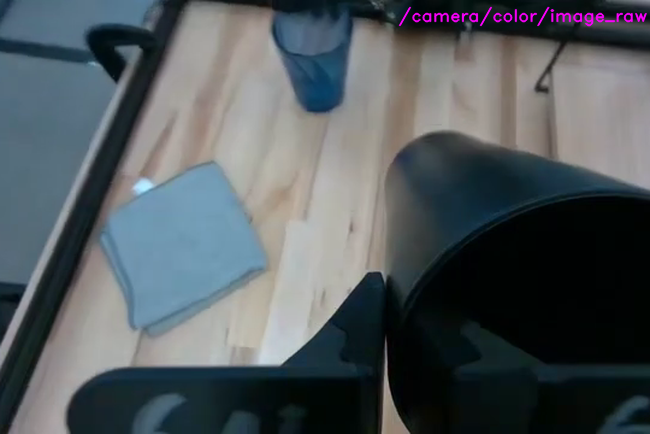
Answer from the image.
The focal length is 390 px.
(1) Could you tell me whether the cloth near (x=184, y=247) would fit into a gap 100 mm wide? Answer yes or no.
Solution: No
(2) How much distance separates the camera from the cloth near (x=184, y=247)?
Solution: ~430 mm
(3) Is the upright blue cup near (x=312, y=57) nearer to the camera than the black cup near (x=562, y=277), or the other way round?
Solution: The black cup
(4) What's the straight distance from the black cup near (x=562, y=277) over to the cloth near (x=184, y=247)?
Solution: ~392 mm
